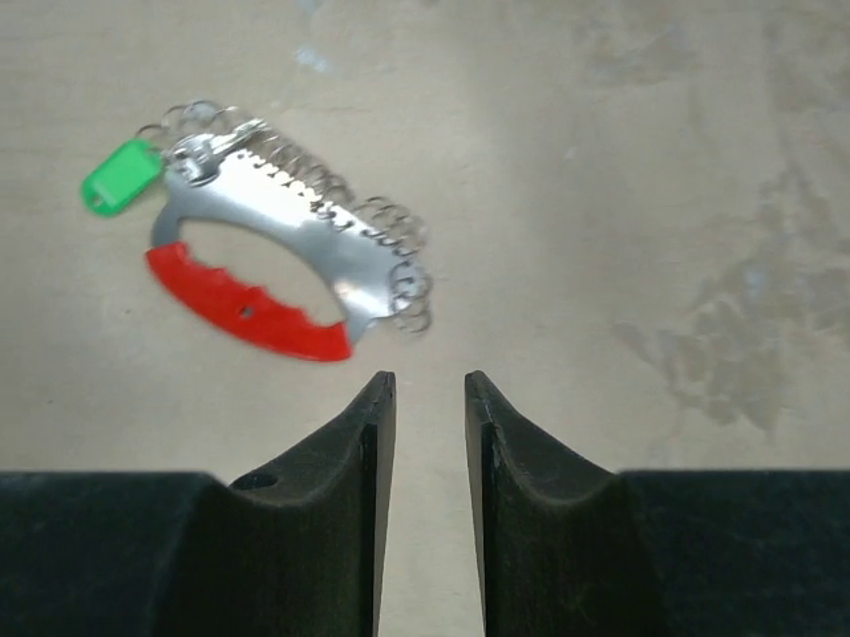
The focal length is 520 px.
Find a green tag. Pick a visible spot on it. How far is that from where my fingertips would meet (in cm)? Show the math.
Where the fingertips would meet: pixel (429, 381), depth ≈ 15.0 cm
Green tag: pixel (120, 179), depth ≈ 27.4 cm
Ahead = object depth - fingertip depth = 27.4 - 15.0 = 12.4 cm
Right of the fingertips ≈ -16.5 cm
Down from the fingertips ≈ -9.3 cm
Straight-line distance = √(ahead² + right² + down²) = √(12.4² + (-16.5)² + (-9.3)²) = 22.6 cm
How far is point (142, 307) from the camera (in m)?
0.273
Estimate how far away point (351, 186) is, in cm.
29.4
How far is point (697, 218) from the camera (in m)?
0.319
